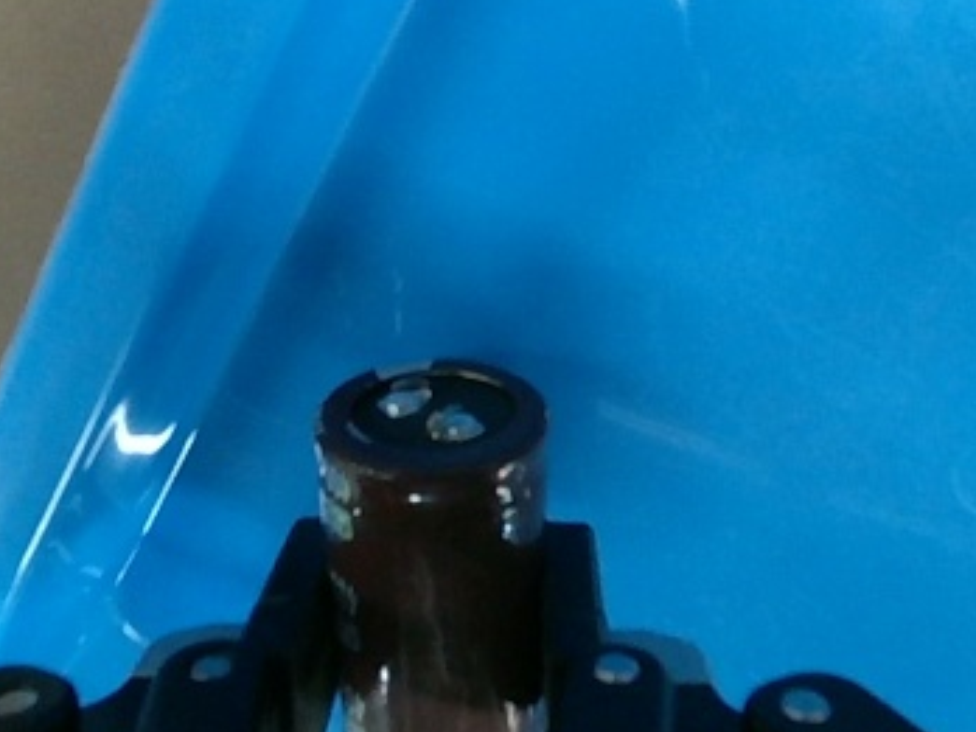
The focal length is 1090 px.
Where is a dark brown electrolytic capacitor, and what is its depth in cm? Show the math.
Location: (433, 472)
Edge pixels: (340, 610), (539, 610)
Size in pixels = 539 - 340 = 199 px
True size ≈ 2.4 cm
Depth = focal length * true size / size in pixels = 1090 * 2.4 / 199 = 13.1 cm
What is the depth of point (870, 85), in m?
0.14
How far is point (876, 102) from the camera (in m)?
0.14
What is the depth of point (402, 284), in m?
0.16
